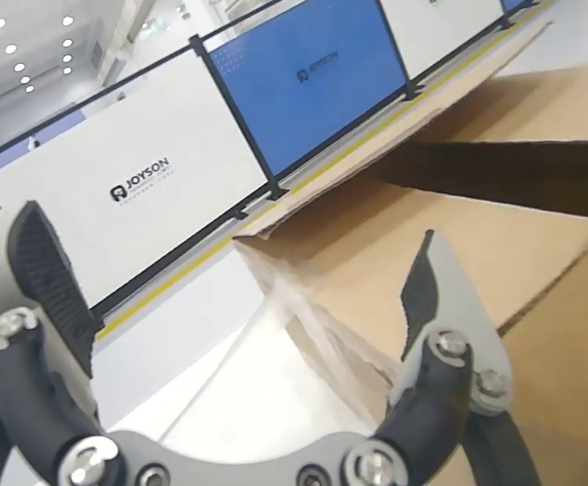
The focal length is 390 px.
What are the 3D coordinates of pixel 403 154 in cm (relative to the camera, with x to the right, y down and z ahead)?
(10.8, -8.8, 39.6)

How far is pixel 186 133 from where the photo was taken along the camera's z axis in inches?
91.89

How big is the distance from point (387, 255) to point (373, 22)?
3.298 meters

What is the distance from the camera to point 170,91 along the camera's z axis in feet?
7.304

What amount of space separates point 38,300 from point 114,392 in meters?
1.835

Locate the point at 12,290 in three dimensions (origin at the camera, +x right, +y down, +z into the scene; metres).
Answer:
(-0.060, 0.011, 0.073)

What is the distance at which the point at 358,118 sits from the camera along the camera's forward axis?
10.180 ft

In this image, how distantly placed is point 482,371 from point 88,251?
239.0 cm

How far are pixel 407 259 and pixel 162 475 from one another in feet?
0.593

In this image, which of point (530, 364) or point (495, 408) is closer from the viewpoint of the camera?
point (495, 408)

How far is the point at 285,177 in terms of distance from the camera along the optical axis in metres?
2.834

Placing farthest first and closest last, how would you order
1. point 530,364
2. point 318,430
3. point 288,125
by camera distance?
point 288,125
point 318,430
point 530,364

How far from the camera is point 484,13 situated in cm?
359.0

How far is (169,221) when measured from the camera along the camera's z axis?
2385 millimetres

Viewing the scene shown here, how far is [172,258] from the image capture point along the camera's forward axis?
96.36 inches

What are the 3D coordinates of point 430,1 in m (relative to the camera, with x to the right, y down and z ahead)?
(1.158, -2.037, 3.225)

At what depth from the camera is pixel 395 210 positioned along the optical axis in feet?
0.862

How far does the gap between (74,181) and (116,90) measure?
596mm

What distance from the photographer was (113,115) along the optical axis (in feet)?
6.770

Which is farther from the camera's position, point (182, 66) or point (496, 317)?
point (182, 66)

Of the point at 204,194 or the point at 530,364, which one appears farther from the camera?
the point at 204,194

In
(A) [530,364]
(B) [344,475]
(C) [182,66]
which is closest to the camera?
(B) [344,475]

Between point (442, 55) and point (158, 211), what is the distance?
283.2 centimetres
